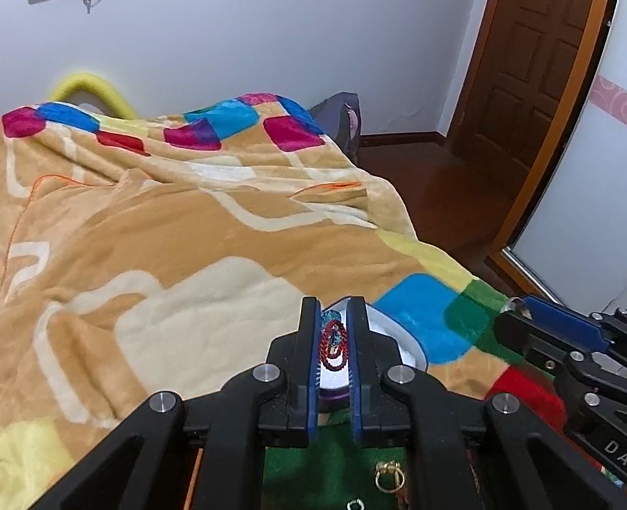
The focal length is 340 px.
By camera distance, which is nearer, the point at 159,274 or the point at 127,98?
the point at 159,274

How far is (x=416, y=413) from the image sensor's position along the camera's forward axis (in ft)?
0.218

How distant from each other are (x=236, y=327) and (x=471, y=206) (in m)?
1.628

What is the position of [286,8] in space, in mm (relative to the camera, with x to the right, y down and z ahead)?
(-131, -1016, 1137)

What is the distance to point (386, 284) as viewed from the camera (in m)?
0.339

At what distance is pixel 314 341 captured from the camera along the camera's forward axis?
0.095m

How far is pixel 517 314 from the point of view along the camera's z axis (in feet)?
0.462

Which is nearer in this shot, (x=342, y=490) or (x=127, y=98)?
(x=342, y=490)

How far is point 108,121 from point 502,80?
6.270 ft

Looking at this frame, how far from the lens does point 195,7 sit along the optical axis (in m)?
0.978

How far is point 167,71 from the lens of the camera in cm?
111.6

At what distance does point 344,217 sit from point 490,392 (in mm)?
287

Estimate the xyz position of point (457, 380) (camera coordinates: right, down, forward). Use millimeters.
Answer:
(118, 108, 253)

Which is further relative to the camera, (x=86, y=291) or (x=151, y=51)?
(x=151, y=51)

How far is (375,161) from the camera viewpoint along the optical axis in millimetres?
1795

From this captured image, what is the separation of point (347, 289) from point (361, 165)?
1527 mm

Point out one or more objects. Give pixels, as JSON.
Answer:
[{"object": "red beaded string", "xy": [335, 346]}]

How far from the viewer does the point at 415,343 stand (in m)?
0.250
